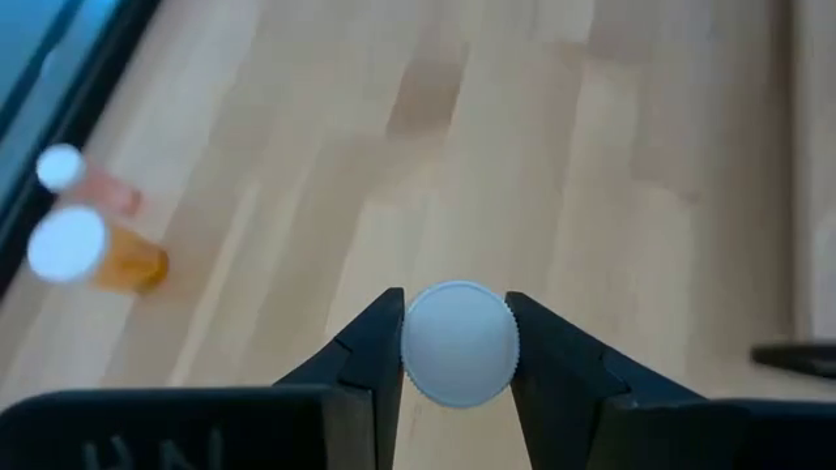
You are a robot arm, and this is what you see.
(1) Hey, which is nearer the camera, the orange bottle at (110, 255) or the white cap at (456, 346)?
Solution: the white cap
